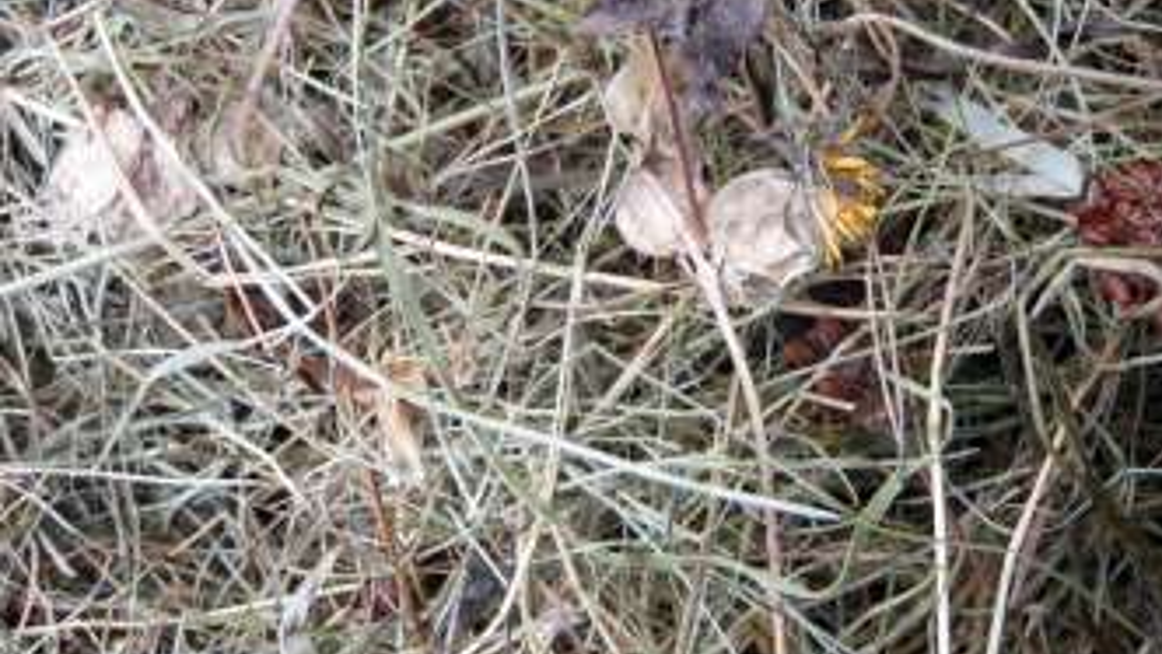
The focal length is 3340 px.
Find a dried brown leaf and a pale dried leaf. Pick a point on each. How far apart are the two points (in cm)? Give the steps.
Dried brown leaf: pixel (764, 232), depth ~ 70.7 cm
Pale dried leaf: pixel (113, 180), depth ~ 74.5 cm
Offset in the image plane ~ 14.6 cm
Depth offset = 74.5 - 70.7 = 3.8 cm
Total distance = sqrt(offset in the image plane**2 + depth offset**2) = sqrt(14.6**2 + 3.8**2) = 15.1 cm
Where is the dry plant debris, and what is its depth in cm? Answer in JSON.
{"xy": [1153, 232], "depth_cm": 70.9}
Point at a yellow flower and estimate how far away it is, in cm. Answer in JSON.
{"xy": [848, 201], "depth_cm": 70.9}
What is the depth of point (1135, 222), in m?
0.710
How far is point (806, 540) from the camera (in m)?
0.716
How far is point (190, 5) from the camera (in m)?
0.754
